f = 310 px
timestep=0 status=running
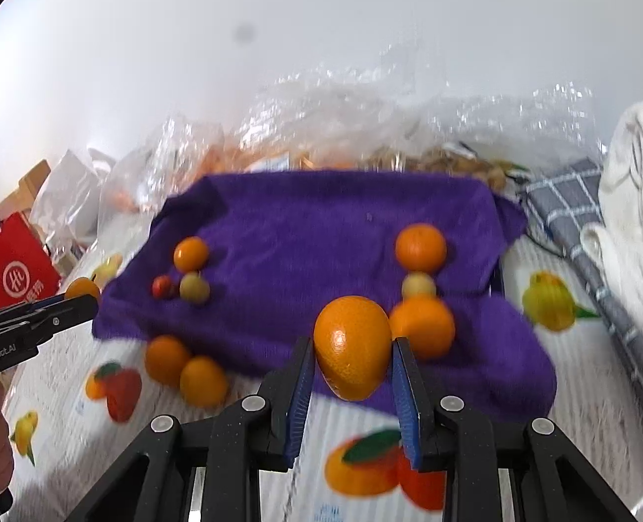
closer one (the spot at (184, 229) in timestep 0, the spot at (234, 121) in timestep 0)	the spot at (184, 229) in timestep 0
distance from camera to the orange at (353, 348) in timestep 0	10.7 cm
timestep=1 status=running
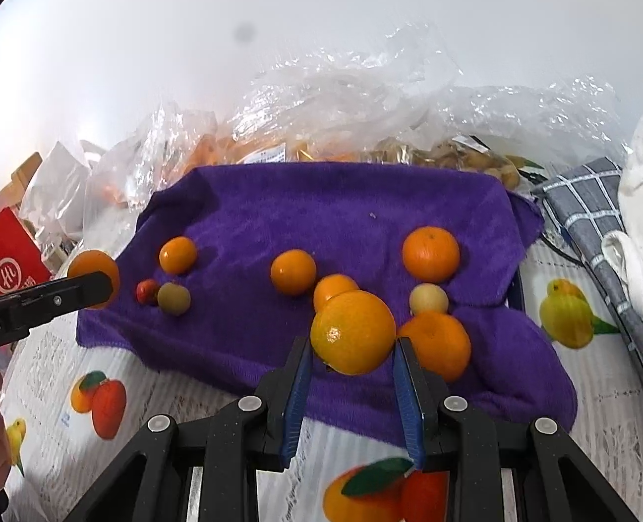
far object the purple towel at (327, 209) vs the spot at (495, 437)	the purple towel at (327, 209)
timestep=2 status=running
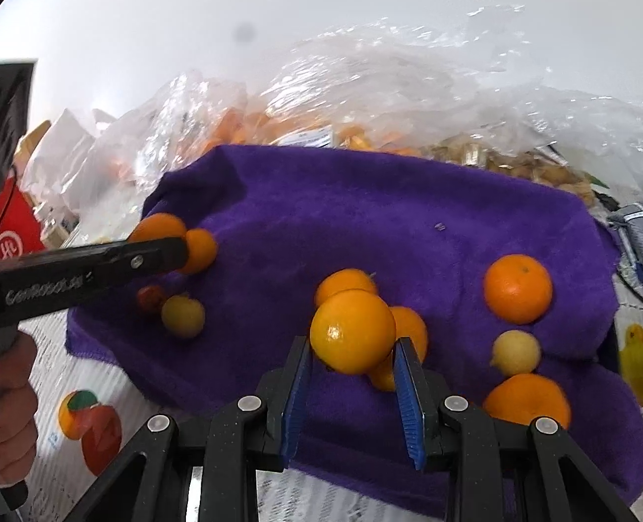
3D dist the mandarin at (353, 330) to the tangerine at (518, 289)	9.6 cm
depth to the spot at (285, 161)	25.3 cm
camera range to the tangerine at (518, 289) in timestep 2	13.5 cm
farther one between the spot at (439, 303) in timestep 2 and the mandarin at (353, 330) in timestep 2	the spot at (439, 303) in timestep 2
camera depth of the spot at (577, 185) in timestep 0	21.6 cm
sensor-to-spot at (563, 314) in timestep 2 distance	13.2 cm
